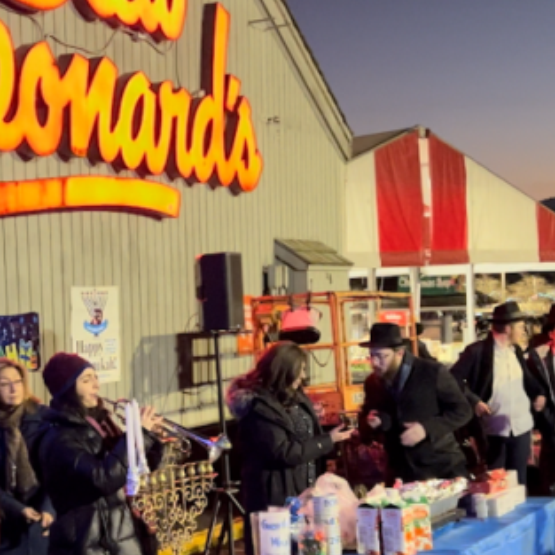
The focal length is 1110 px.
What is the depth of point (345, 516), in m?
5.21
